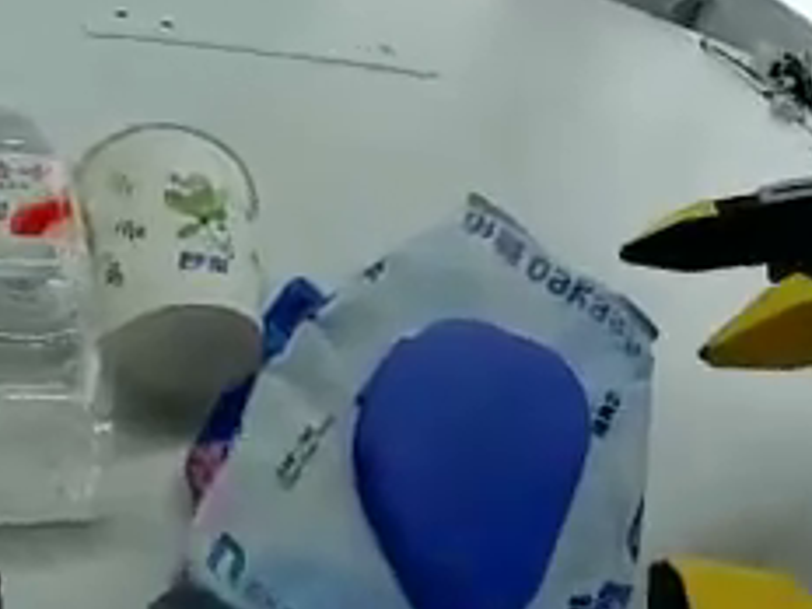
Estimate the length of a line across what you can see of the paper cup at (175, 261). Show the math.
Actual size: about 10.5 cm
Opposite edges: (156, 124), (197, 419)
Size in pixels = sqrt((197 - 156)^2 + (419 - 124)^2) = 298 px
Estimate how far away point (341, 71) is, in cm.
54.7
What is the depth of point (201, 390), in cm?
24.4
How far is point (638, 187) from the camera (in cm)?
56.8
